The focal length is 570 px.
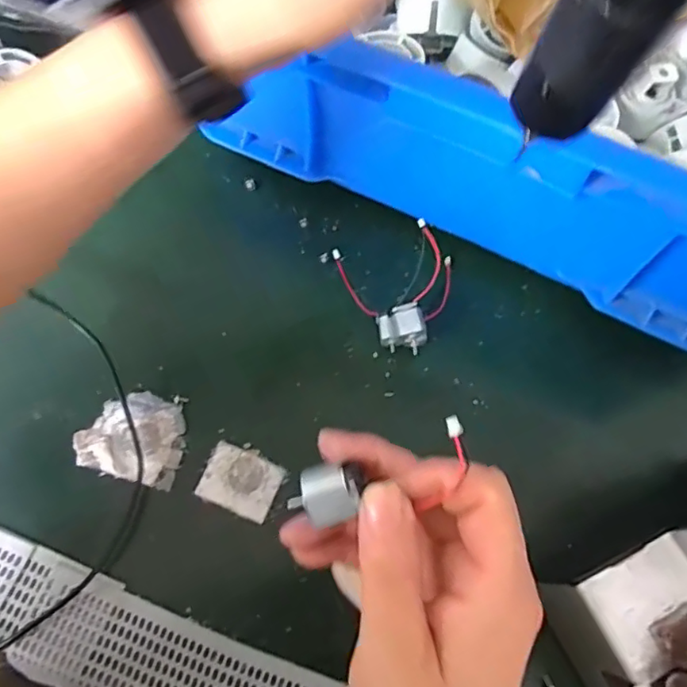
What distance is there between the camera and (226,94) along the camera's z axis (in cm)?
22.0

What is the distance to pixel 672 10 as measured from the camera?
16.1 cm

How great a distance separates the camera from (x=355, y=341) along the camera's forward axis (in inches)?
15.43

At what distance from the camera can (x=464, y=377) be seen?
0.385 meters

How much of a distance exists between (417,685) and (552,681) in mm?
200

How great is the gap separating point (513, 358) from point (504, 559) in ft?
0.774

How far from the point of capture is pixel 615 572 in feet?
0.884

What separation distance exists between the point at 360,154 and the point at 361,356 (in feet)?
0.452

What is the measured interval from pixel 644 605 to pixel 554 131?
0.711 ft

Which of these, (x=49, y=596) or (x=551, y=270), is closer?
(x=49, y=596)

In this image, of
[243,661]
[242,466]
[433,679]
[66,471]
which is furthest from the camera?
[66,471]

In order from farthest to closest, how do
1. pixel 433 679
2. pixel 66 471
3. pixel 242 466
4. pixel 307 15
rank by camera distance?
pixel 66 471 → pixel 242 466 → pixel 307 15 → pixel 433 679

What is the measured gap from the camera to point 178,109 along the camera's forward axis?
0.218 metres

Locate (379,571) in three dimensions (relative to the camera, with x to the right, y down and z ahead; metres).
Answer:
(0.011, 0.071, 0.177)

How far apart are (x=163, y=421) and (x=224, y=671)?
0.148m

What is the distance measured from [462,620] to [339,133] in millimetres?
306

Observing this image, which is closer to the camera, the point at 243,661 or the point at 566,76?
the point at 566,76

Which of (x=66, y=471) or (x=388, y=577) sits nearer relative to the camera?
(x=388, y=577)

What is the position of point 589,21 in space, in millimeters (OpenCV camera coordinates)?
(72, -94, 166)

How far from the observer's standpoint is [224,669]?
317mm

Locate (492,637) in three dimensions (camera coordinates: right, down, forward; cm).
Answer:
(4.4, 8.6, 16.7)

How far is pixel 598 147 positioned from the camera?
272mm

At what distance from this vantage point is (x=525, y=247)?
37.8 cm
